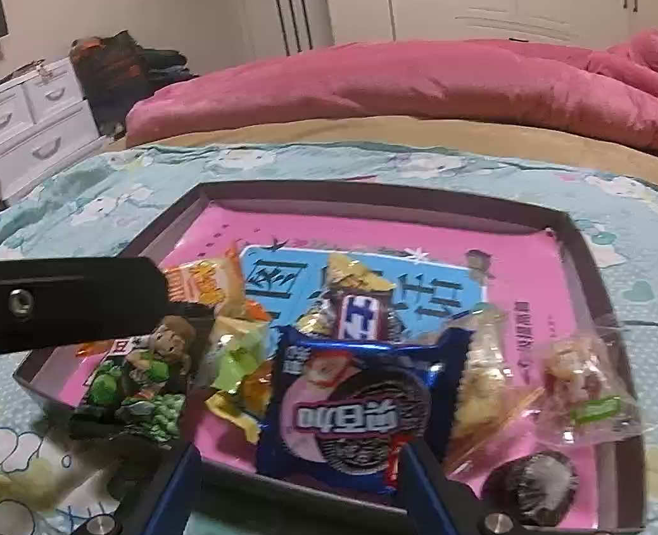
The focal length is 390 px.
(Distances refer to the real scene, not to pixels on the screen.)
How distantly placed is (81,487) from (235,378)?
100mm

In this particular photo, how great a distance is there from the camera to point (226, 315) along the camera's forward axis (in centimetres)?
18.1

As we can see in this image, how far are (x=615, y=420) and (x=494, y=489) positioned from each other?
5.7 centimetres

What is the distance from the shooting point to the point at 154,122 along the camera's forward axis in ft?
2.045

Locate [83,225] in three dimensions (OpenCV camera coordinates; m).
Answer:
(-0.273, -0.060, 0.376)

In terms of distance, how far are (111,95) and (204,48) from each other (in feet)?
4.308

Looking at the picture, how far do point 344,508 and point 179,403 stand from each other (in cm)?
8.0

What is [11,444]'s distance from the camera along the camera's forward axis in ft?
0.500

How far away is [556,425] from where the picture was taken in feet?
0.406

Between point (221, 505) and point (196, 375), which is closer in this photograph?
point (221, 505)

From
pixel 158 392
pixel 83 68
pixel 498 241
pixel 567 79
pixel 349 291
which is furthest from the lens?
pixel 83 68

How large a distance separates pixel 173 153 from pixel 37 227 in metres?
0.225

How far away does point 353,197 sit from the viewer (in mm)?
303

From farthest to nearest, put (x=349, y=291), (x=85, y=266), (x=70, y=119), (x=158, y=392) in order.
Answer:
(x=70, y=119) → (x=349, y=291) → (x=158, y=392) → (x=85, y=266)

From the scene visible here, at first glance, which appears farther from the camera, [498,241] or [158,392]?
[498,241]

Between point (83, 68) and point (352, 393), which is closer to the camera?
point (352, 393)

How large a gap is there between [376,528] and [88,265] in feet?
0.414

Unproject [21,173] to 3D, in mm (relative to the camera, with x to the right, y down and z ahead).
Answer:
(-1080, -410, 1054)

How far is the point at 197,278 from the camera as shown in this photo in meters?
0.190

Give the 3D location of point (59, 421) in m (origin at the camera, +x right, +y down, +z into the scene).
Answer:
(-0.151, 0.079, 0.166)

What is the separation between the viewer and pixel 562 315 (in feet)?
0.659

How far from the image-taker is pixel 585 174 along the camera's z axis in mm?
370

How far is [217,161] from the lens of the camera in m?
0.466
